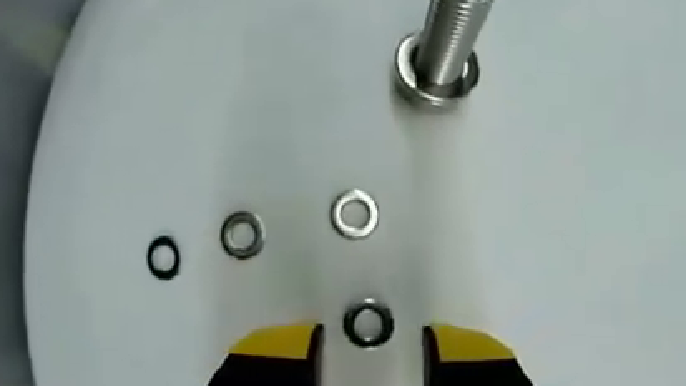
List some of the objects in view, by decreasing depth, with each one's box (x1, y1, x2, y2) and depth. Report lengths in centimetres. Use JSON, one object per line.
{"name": "silver metal washer", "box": [221, 211, 266, 260], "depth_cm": 13.7}
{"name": "silver metal washer", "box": [394, 33, 480, 110], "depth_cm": 13.7}

